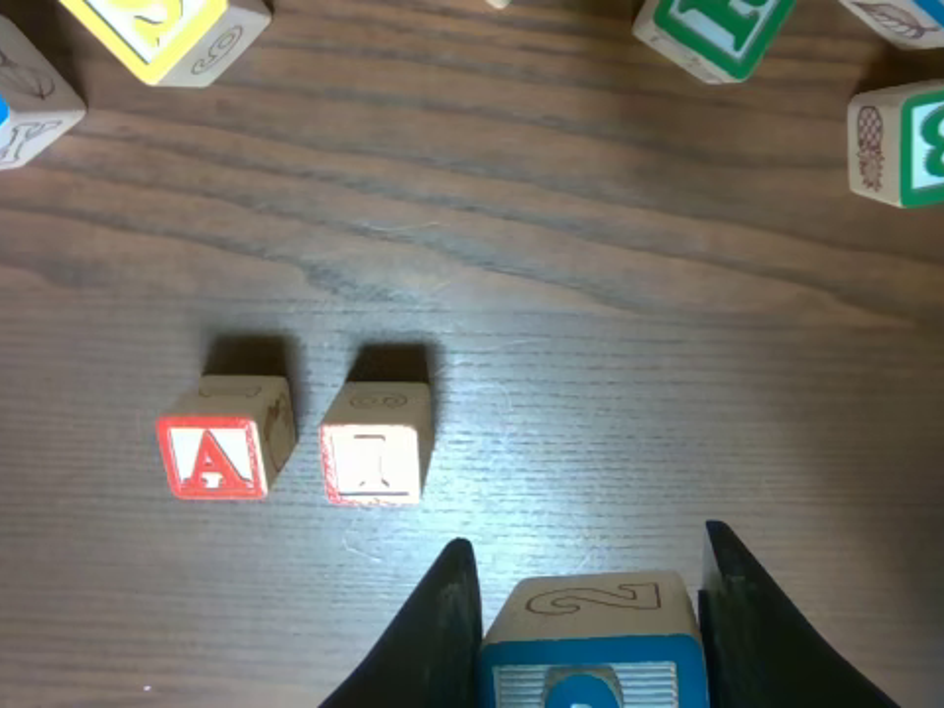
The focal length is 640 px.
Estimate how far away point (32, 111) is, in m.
0.162
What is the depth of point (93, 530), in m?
0.236
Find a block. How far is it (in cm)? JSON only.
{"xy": [225, 431], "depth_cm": 19.1}
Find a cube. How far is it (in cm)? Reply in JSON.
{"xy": [927, 128], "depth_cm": 17.2}
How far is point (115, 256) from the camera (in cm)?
19.9
